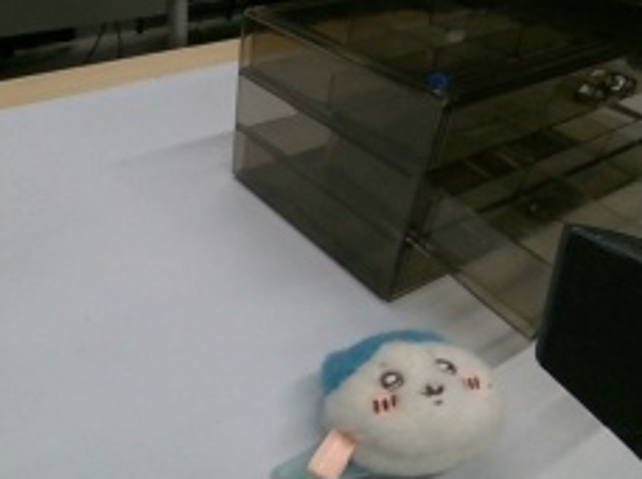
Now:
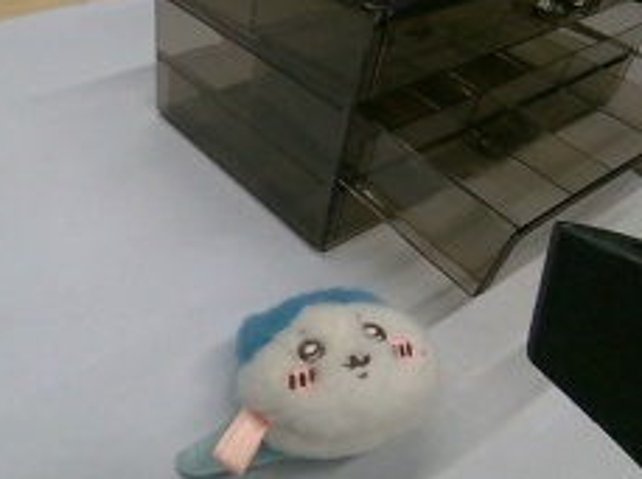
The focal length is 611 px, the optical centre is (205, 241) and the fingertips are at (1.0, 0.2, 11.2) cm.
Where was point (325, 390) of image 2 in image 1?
[405, 414]
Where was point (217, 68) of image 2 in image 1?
[289, 137]
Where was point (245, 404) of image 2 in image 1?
[334, 425]
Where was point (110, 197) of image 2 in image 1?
[194, 249]
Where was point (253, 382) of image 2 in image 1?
[342, 405]
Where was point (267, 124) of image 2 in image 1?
[339, 188]
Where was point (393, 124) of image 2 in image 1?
[455, 190]
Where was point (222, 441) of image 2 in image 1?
[315, 457]
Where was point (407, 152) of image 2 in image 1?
[468, 214]
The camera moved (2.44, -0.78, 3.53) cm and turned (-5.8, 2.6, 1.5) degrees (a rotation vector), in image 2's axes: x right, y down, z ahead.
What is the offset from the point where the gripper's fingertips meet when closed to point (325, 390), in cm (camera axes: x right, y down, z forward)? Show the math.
Match in image 1: (405, 414)
Lens distortion: small
Without the rotation = (405, 414) rotated by (5.8, -2.6, -1.5) degrees = (374, 342)
Parallax in x = 374 - 325 = 49 px
Pixels from centre = 374 - 205 = 169 px
Depth = (focal length * move right - pixels from centre * move ahead) / parallax = (611 * 2.44 - 169 * 3.53) / 49 = (1490.84 - 596.57) / 49 = 894.27 / 49 = 18.3 cm
Right of the camera = (x - centre x) * depth / focal length = (325 - 205) * 18.3 / 611 = 3.6 cm
Down from the camera = (y - centre y) * depth / focal length = (390 - 241) * 18.3 / 611 = 4.5 cm
From the fingertips = (right, down, depth) - fingertips = (3.6, 4.5, 18.3) - (1.0, 0.2, 11.2) = (2.6, 4.3, 7.1) cm
Between the fingers? no
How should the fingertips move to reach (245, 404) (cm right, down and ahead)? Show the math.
Match in image 1: (334, 425)
Lens distortion: small
Without the rotation = (334, 425) rotated by (5.8, -2.6, -1.5) degrees = (306, 355)
Parallax in x = 306 - 245 = 61 px
Pixels from centre = 306 - 205 = 101 px
Depth = (focal length * move right - pixels from centre * move ahead) / parallax = (611 * 2.44 - 101 * 3.53) / 61 = (1490.84 - 356.53) / 61 = 1134.31 / 61 = 18.6 cm
Right of the camera = (x - centre x) * depth / focal length = (245 - 205) * 18.6 / 611 = 1.2 cm
Down from the camera = (y - centre y) * depth / focal length = (404 - 241) * 18.6 / 611 = 5.0 cm
From the fingertips = (right, down, depth) - fingertips = (1.2, 5.0, 18.6) - (1.0, 0.2, 11.2) = (0.2, 4.8, 7.4) cm
Between the fingers? no
